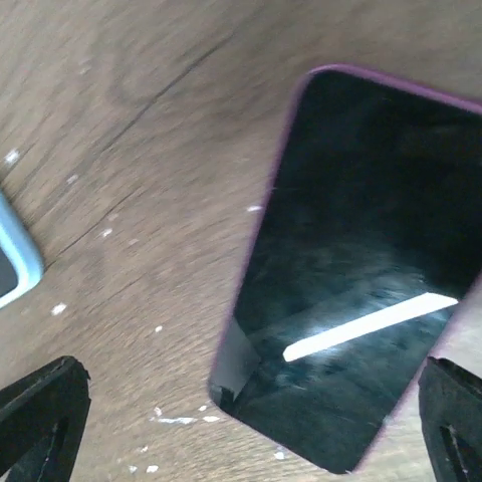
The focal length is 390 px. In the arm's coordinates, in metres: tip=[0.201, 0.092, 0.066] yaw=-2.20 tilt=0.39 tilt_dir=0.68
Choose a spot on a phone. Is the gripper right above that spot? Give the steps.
Phone: at (402, 180)
Spot straight below the gripper: (309, 288)
Error right in the image ≈ 0.027 m
Error up in the image ≈ 0.042 m
Image right, in the arm's axes = (cos(yaw), sin(yaw)) = (cos(-2.20), sin(-2.20)) = (-0.589, -0.808)
Image up, in the arm's axes = (-sin(yaw), cos(yaw)) = (0.808, -0.589)
Move = error right × image right + error up × image up = 0.027 × (-0.589, -0.808) + 0.042 × (0.808, -0.589) = (0.018, -0.047) m
Target = tip + move = (0.201, 0.092) + (0.018, -0.047) = (0.219, 0.045) m
Distance to move = √(0.018² + (-0.047)²) = 0.050 m
Lined up (within 0.02 m)? 0.050 ≥ 0.02, so no
